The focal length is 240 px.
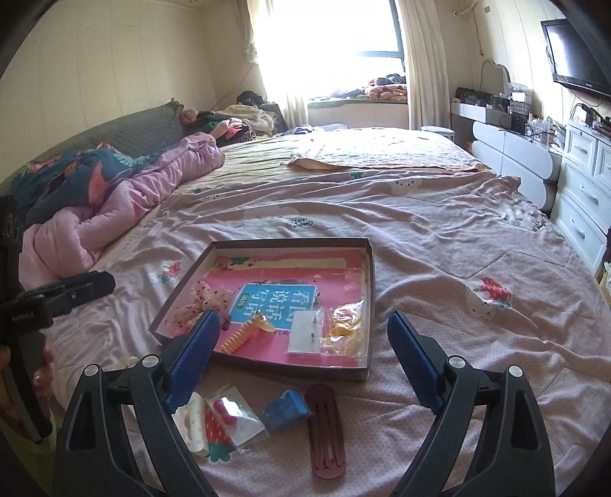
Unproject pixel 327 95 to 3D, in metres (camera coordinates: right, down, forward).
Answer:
(0.300, -1.932, 2.438)

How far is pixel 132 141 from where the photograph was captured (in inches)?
52.10

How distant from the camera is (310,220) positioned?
0.506m

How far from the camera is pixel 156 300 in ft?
1.209

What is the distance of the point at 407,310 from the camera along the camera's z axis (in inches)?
11.07

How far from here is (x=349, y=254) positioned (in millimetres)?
388

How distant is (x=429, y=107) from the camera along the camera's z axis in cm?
194.2

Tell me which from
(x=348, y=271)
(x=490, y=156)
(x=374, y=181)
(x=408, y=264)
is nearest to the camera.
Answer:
(x=408, y=264)

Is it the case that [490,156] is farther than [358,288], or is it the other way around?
[490,156]

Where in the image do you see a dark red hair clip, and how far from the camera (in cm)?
(325, 432), 17.7 cm

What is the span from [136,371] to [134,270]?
1.774 feet

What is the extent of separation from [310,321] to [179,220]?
568mm

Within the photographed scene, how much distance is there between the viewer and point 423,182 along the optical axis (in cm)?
56.2

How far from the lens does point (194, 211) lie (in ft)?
2.237

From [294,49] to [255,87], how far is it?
69.1 cm

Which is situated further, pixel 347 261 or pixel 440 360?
pixel 347 261

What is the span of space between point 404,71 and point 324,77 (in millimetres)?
1049

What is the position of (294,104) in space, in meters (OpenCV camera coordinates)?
(-0.096, -1.712, 2.358)
